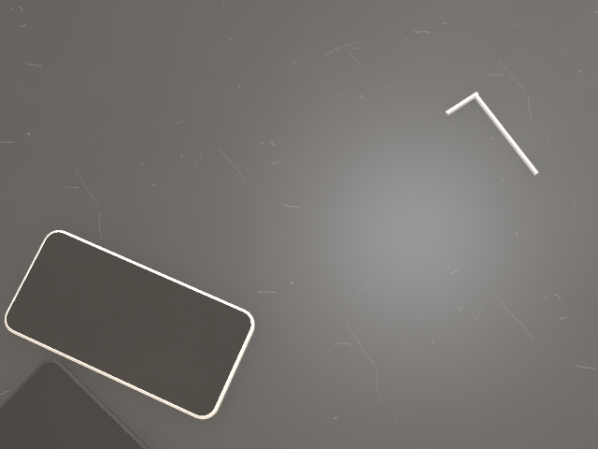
<question>I want to know how far the phone at <131, 324> is from the camera. Tell me briefly.</question>
<answer>The depth is 58.6 centimetres.</answer>
<question>Range to the hex key at <497, 124>? Tell me briefly.</question>
<answer>Depth: 61.6 centimetres.</answer>
<question>Compute the depth of the spot at <30, 398> in camera coordinates. Tell me briefly.</question>
<answer>Around 57.6 centimetres.</answer>
